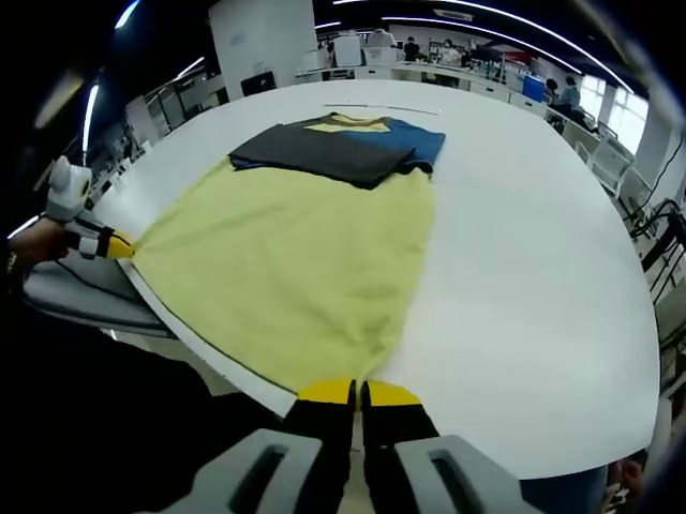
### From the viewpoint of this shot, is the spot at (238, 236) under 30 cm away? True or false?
True

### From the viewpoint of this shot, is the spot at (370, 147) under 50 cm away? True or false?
True

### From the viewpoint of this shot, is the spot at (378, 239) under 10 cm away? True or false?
False

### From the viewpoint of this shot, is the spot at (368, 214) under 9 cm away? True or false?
False

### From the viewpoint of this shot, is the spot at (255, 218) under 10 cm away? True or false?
False

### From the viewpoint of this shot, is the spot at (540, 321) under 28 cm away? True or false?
True

